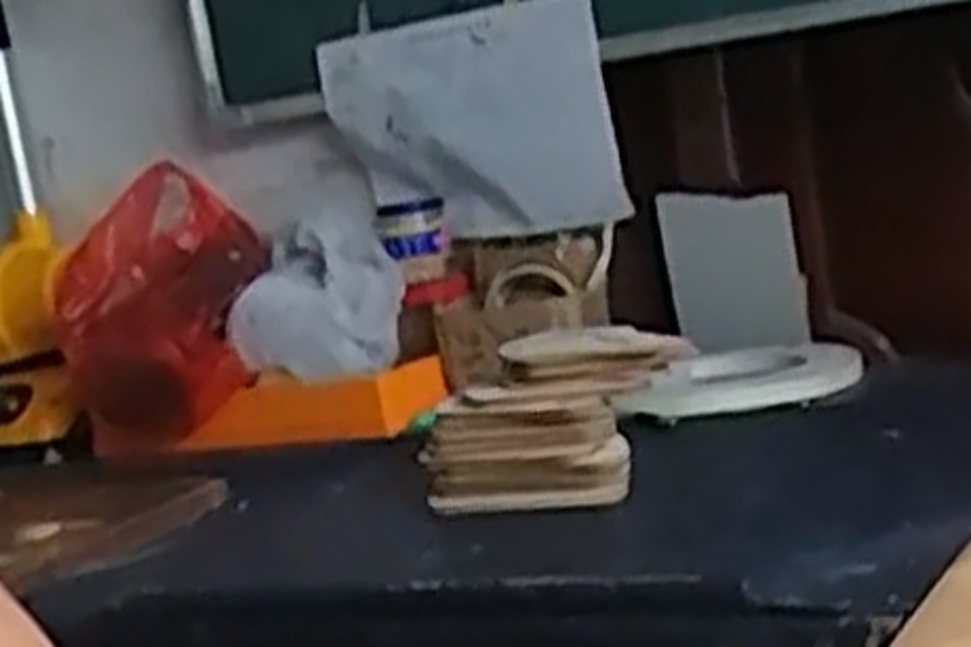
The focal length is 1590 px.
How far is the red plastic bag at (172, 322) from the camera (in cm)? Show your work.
Edges: (161, 160), (161, 445)
True span ≈ 26.9 cm
Apparent span = 445 − 160 = 285 px
Depth = focal length × true span ÷ apparent span = 1590 × 26.9 ÷ 285 = 150.1 cm
